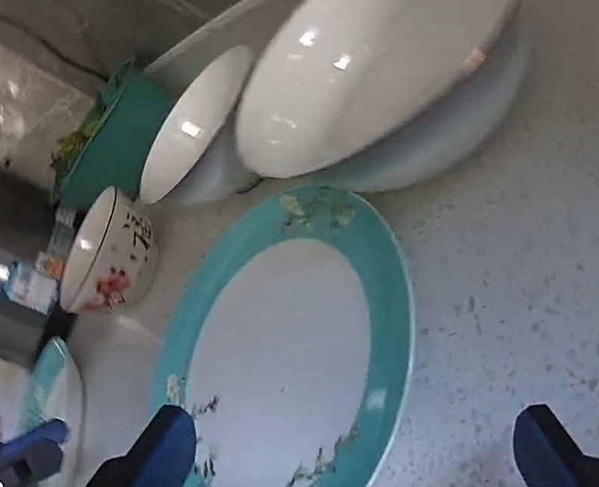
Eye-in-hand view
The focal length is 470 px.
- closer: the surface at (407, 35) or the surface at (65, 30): the surface at (407, 35)
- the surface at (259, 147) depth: 8.8 inches
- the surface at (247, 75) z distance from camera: 10.8 inches
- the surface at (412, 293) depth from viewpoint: 6.9 inches
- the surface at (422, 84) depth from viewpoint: 8.9 inches
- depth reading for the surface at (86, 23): 17.8 inches
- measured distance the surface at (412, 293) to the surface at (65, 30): 21.1 inches
